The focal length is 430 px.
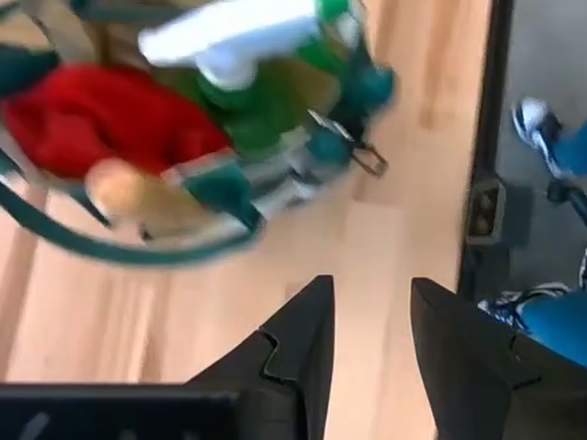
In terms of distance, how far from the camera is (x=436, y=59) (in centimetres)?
35.6

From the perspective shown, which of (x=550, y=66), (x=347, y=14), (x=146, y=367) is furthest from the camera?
(x=550, y=66)

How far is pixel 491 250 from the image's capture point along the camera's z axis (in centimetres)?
30.3

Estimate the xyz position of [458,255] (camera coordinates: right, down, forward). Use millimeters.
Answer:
(134, 29, 341)

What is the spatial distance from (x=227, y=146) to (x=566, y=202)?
1358 millimetres

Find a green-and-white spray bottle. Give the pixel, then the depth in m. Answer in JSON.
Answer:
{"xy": [250, 24], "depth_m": 0.181}

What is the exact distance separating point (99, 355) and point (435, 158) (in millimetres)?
298

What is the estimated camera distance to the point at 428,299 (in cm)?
8.8

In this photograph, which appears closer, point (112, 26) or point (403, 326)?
point (112, 26)

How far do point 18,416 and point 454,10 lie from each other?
412mm

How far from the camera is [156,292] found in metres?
0.327

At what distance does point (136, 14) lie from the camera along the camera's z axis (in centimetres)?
20.1

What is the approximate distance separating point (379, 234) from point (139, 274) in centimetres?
18.4

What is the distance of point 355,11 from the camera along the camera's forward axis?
0.615 ft

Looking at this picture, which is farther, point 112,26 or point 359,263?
point 359,263

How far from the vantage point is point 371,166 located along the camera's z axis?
344mm

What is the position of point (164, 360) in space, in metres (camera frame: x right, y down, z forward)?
(-0.093, 0.103, 0.323)

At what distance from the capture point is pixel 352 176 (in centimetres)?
34.2
